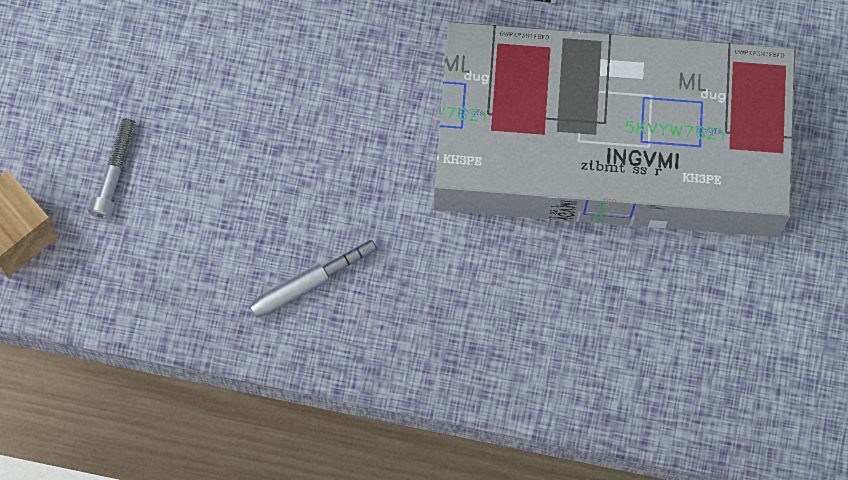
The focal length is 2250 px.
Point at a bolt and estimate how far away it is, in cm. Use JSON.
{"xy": [112, 171], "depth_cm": 116.2}
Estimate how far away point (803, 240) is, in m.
1.166
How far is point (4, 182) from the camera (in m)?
1.135
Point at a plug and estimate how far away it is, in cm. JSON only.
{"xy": [307, 281], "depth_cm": 114.5}
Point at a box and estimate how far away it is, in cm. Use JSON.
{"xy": [616, 129], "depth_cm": 114.3}
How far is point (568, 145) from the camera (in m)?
1.141
